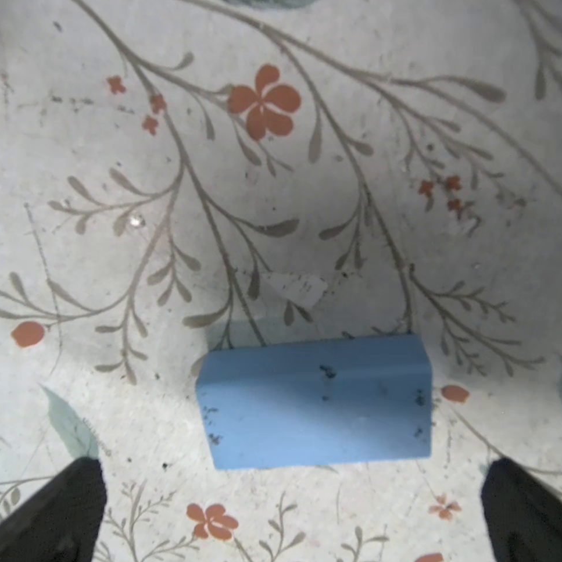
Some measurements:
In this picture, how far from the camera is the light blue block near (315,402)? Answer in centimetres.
It's about 10.0cm away.
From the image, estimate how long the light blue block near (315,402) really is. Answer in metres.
0.060m or so.
